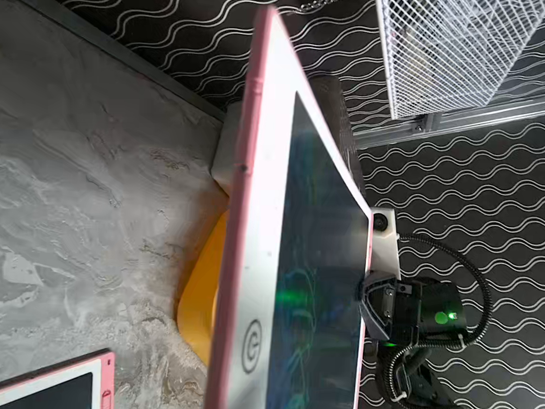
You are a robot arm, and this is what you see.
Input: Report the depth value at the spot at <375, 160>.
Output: 82.5 cm
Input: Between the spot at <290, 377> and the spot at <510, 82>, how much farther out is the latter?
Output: 45.2 cm
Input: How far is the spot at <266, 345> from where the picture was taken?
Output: 9.6 cm
